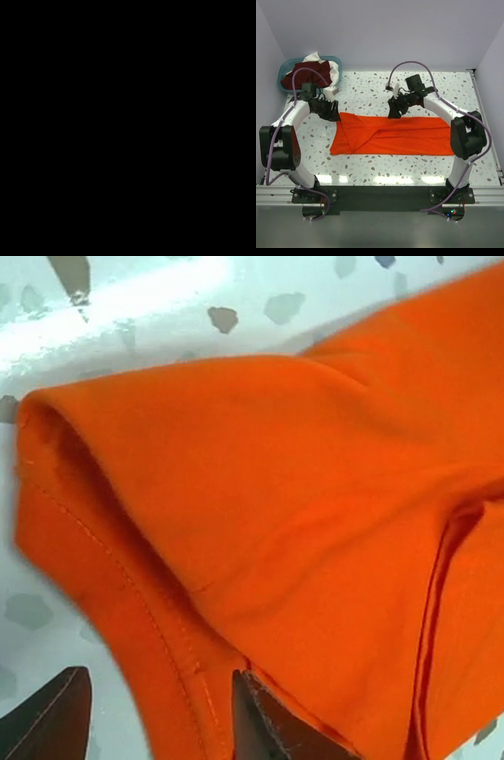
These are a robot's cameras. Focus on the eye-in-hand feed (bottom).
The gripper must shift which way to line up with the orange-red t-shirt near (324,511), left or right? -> right
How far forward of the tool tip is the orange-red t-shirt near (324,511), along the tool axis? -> 7.8 centimeters
